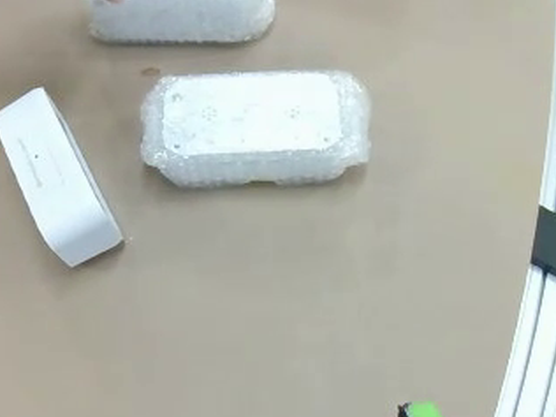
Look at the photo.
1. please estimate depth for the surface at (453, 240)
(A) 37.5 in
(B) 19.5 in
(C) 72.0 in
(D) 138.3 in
(B) 19.5 in
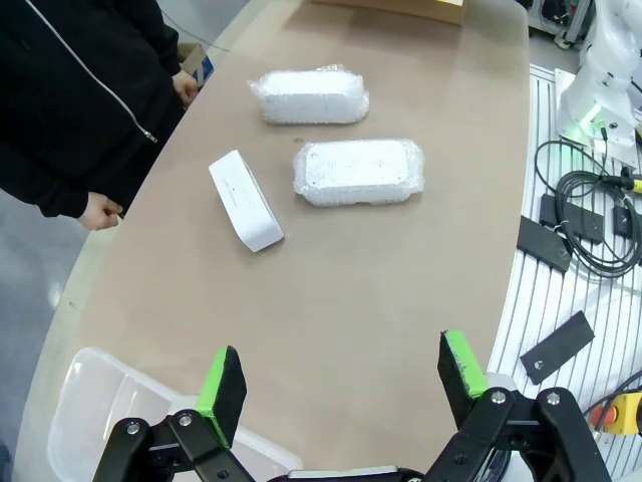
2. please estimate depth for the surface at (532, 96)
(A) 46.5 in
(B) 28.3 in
(B) 28.3 in
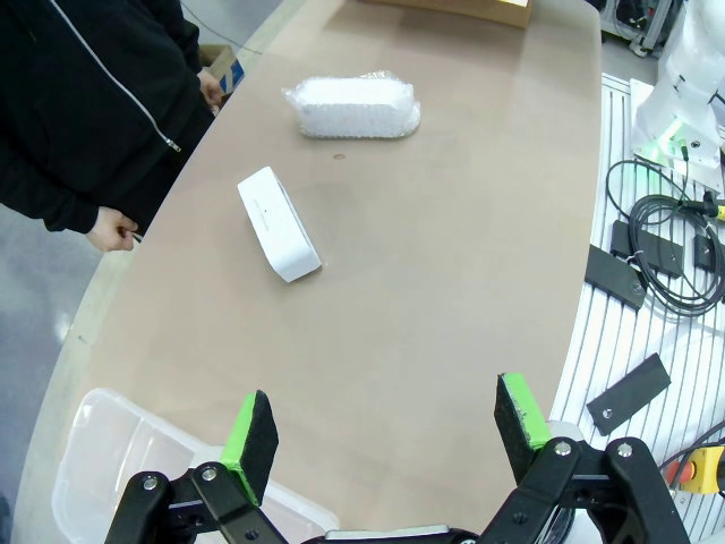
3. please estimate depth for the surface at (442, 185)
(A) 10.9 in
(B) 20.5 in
(B) 20.5 in
